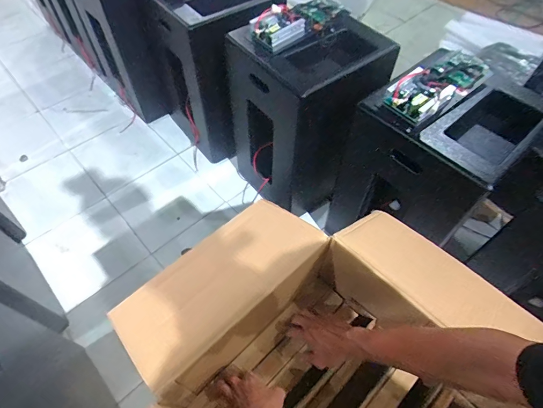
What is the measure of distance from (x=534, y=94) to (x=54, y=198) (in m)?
1.895

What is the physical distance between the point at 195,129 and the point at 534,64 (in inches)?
66.76

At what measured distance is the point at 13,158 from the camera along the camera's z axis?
1.685 m

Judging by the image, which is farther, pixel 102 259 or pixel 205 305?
pixel 102 259

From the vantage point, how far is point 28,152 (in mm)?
1706

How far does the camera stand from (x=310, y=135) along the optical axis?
1.116 m

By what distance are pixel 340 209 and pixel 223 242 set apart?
77.8cm

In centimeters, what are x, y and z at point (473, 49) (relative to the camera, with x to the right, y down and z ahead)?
(122.6, -93.7, 207.7)

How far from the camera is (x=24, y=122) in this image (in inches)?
71.93

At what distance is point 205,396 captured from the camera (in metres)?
0.641

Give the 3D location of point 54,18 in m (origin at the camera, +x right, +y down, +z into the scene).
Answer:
(-1.272, -1.089, 2.010)

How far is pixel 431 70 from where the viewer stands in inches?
38.90

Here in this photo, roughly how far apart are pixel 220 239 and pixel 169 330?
198mm

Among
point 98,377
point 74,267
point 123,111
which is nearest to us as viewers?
point 98,377

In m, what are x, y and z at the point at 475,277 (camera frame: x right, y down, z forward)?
(0.396, 0.142, 0.664)

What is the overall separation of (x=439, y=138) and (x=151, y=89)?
1276 millimetres

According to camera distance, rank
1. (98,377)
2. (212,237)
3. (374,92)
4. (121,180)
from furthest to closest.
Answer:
(121,180) → (98,377) → (374,92) → (212,237)

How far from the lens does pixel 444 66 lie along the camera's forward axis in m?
1.010

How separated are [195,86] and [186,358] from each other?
1.098 m

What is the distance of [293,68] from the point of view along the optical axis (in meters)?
1.101

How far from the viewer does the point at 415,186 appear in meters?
1.059

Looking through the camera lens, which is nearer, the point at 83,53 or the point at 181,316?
the point at 181,316
